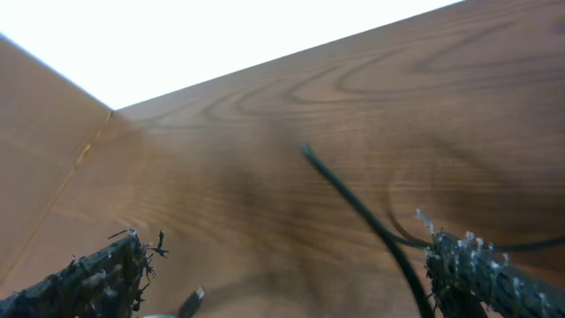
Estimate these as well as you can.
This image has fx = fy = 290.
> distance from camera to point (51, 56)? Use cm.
Roughly 75.3cm.
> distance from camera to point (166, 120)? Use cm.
Roughly 66.1cm.
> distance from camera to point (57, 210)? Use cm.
Roughly 73.7cm.
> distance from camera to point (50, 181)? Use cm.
Roughly 78.6cm.
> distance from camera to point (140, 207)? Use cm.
Roughly 53.0cm.
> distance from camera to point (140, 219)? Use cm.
Roughly 50.8cm.
